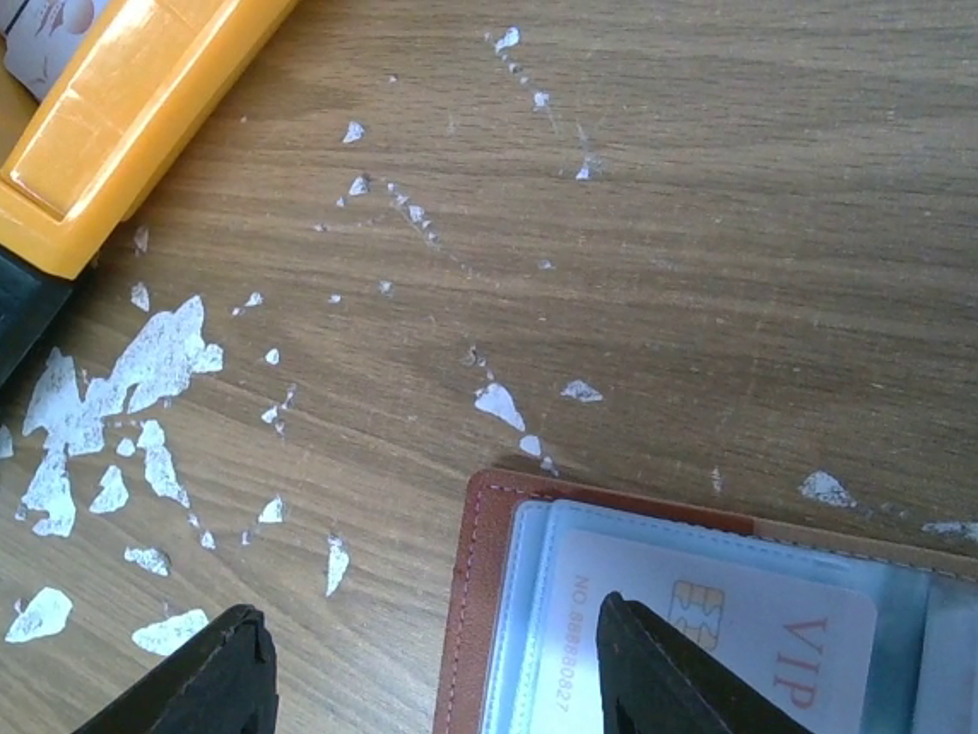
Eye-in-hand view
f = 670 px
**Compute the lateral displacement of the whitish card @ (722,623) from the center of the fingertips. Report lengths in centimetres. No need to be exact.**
Approximately 5 centimeters right.

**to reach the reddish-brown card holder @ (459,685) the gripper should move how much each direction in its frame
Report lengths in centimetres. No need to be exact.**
The reddish-brown card holder @ (459,685) is 1 centimeter right, 5 centimeters down and 3 centimeters forward.

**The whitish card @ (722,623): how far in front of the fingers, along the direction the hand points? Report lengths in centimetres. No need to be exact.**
The whitish card @ (722,623): 2 centimeters.

